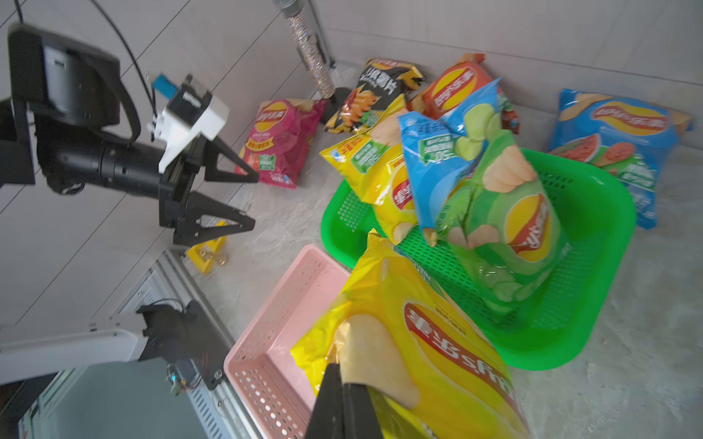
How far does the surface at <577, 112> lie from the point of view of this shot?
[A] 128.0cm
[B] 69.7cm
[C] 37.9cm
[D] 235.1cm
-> [C]
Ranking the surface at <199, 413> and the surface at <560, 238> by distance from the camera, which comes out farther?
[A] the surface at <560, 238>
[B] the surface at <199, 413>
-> [B]
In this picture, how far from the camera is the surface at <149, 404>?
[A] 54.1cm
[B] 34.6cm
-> [A]
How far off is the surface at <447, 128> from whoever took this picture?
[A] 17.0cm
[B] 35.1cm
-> [B]
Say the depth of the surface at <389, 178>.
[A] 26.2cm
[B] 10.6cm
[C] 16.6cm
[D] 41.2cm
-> [D]
